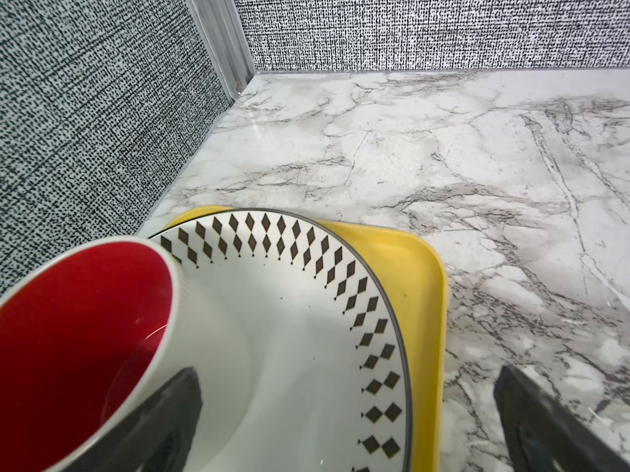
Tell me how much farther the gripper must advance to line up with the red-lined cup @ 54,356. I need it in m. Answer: 0.027
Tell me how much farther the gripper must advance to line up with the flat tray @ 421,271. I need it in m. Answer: 0.099
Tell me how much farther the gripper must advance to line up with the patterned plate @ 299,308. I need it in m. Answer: 0.077
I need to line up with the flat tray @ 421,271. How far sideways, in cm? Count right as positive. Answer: +5.1
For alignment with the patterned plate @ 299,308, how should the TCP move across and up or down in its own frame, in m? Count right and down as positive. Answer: [-0.027, +0.046]
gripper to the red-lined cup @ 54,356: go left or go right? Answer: left
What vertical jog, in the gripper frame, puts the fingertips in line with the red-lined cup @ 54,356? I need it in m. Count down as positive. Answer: +0.023
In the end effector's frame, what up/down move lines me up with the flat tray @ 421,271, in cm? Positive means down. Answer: +3.7
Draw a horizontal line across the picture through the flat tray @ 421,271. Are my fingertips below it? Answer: yes
